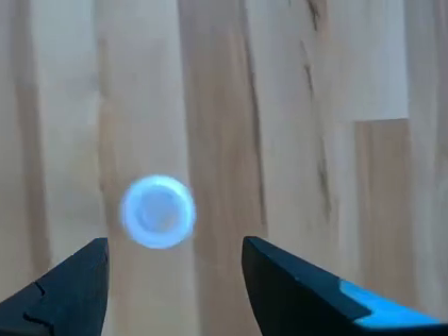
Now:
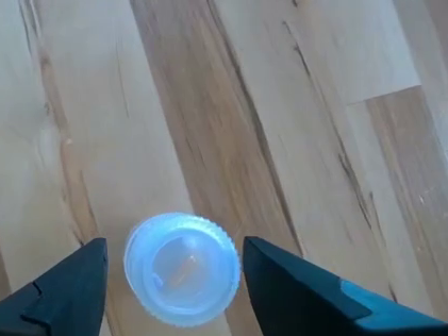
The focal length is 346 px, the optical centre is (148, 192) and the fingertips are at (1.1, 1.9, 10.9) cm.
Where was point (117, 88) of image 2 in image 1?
[152, 73]
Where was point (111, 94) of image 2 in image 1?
[147, 76]
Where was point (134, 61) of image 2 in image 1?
[170, 52]
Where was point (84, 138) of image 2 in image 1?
[120, 108]
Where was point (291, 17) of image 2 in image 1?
[308, 39]
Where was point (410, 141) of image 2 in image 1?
[384, 164]
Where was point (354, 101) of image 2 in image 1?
[345, 120]
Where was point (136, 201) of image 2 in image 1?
[148, 166]
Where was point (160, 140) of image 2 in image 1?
[176, 123]
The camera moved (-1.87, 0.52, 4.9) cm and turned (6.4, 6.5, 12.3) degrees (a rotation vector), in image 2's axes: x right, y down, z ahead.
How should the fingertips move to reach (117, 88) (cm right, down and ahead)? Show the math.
Same point in image 1: (152, 73)
Lens distortion: small
With the camera's turn undone = (152, 73) rotated by (-6.4, -6.5, -12.3) degrees = (92, 120)
Parallax in y = 120 - 88 = 32 px
Pixels from centre = 120 - 192 = -72 px
Depth = (focal length * move down - pixels from centre * move ahead) / parallax = (346 * 0.52 - (-72) * 4.9) / 32 = (179.92 - (-352.8)) / 32 = 532.72 / 32 = 16.6 cm
Right of the camera = (x - centre x) * depth / focal length = (117 - 148) * 16.6 / 346 = -1.5 cm
Down from the camera = (y - centre y) * depth / focal length = (88 - 192) * 16.6 / 346 = -5.0 cm
From the fingertips = (right, down, depth) - fingertips = (-1.5, -5.0, 16.6) - (1.1, 1.9, 10.9) = (-2.6, -6.9, 5.7) cm
Would closing now pinch that exact spot? no
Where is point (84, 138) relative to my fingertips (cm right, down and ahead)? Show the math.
Same point in image 1: (120, 108)
Lens distortion: small
With the camera's turn undone = (120, 108) rotated by (-6.4, -6.5, -12.3) degrees = (68, 159)
Parallax in y = 159 - 138 = 21 px
Pixels from centre = 159 - 192 = -33 px
Depth = (focal length * move down - pixels from centre * move ahead) / parallax = (346 * 0.52 - (-33) * 4.9) / 21 = (179.92 - (-161.7)) / 21 = 341.62 / 21 = 16.3 cm
Right of the camera = (x - centre x) * depth / focal length = (84 - 148) * 16.3 / 346 = -3.0 cm
Down from the camera = (y - centre y) * depth / focal length = (138 - 192) * 16.3 / 346 = -2.5 cm
From the fingertips = (right, down, depth) - fingertips = (-3.0, -2.5, 16.3) - (1.1, 1.9, 10.9) = (-4.1, -4.4, 5.4) cm
Would closing now pinch that exact spot? no
